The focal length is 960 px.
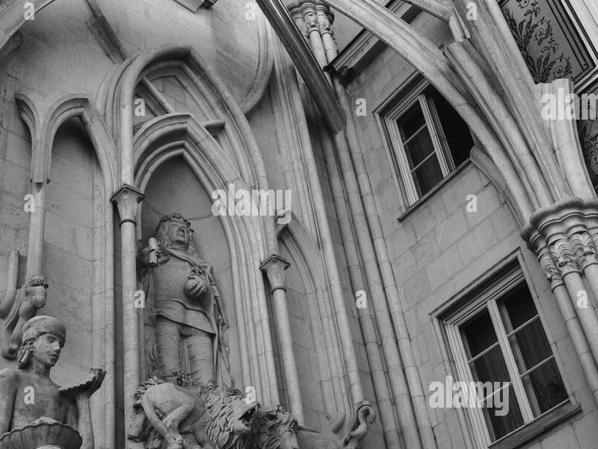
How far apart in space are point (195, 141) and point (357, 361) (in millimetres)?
3273

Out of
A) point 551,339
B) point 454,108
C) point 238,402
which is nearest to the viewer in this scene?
point 238,402

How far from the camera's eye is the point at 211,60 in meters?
13.1

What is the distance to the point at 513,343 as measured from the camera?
10579mm

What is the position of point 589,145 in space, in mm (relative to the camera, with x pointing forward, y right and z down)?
(10429, 3087, -842)

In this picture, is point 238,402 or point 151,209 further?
point 151,209

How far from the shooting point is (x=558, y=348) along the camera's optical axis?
9.87 m

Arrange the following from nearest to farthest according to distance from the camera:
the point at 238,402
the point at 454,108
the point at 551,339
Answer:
the point at 238,402
the point at 551,339
the point at 454,108

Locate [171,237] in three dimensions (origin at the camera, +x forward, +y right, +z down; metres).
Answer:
(10.32, -1.37, 0.14)

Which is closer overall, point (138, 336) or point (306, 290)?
point (138, 336)

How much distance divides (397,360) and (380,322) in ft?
1.93

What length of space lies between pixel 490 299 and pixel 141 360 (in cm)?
417

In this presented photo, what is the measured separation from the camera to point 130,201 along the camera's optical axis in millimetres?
9837

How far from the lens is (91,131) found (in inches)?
409

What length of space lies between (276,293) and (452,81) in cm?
340

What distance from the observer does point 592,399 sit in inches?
365

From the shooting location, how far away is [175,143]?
11.5 m

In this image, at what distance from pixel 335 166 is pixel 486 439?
458 cm

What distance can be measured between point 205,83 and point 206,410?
17.7 ft

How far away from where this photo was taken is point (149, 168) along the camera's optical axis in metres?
11.0

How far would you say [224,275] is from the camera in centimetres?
1093

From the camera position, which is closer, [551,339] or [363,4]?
[551,339]

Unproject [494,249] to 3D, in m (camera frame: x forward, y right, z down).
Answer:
(10.92, 2.19, 0.29)
